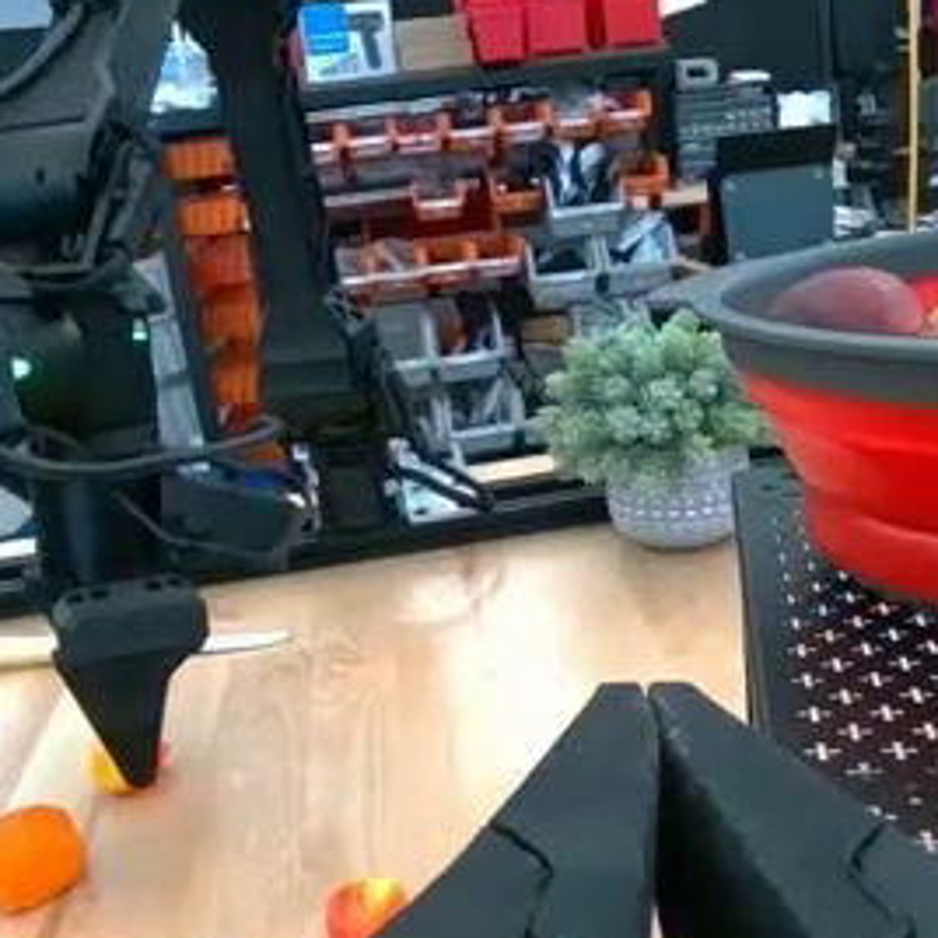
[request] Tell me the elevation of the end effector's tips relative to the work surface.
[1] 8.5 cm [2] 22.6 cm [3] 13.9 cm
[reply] [2] 22.6 cm
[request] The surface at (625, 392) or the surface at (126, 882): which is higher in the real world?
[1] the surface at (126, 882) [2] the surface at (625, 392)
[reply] [2] the surface at (625, 392)
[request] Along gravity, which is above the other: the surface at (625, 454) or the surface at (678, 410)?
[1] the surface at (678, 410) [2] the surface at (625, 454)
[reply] [1] the surface at (678, 410)
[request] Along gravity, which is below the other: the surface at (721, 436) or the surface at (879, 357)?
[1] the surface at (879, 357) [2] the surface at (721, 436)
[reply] [2] the surface at (721, 436)
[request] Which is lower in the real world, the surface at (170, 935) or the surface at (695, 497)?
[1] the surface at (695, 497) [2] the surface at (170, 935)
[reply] [2] the surface at (170, 935)
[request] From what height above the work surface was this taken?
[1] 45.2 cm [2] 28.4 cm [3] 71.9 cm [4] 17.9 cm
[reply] [2] 28.4 cm
